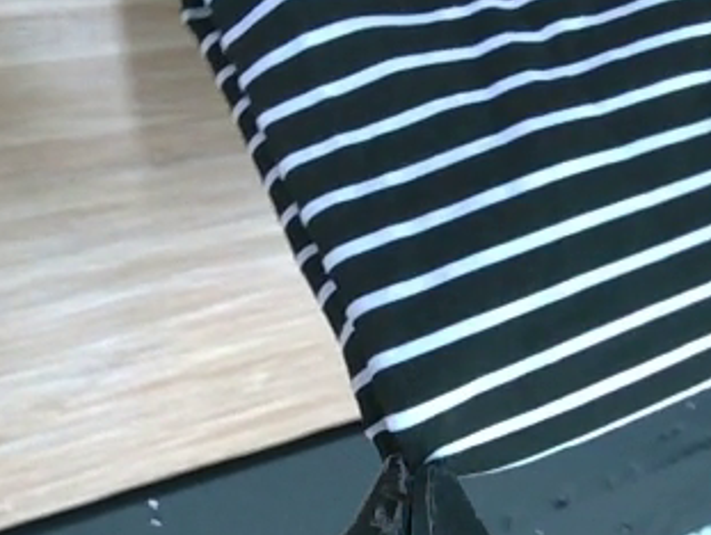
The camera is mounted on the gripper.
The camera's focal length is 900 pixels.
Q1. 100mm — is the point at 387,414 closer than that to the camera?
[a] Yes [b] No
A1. b

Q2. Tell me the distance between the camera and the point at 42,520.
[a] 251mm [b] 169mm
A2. a

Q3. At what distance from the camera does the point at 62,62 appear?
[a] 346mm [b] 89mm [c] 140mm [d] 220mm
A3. d

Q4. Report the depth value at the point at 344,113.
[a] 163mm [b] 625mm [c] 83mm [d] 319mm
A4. a

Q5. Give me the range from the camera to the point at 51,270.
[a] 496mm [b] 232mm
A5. b

